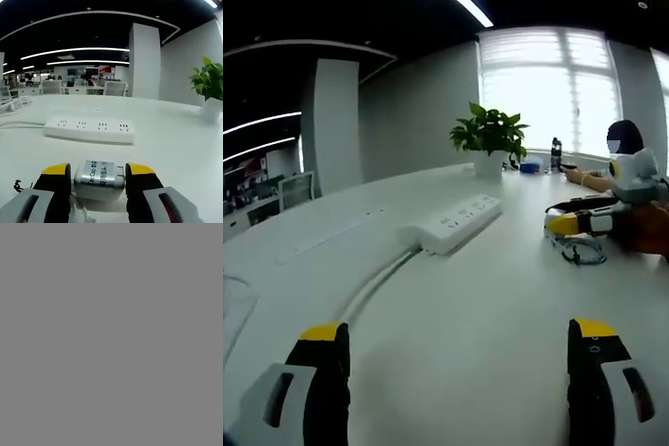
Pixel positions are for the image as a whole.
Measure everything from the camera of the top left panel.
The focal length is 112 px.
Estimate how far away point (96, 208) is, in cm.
8.9
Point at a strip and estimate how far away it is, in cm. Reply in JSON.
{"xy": [90, 129], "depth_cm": 23.2}
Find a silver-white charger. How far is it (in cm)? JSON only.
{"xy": [99, 177], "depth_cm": 9.4}
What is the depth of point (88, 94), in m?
2.469
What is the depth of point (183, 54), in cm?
184.2
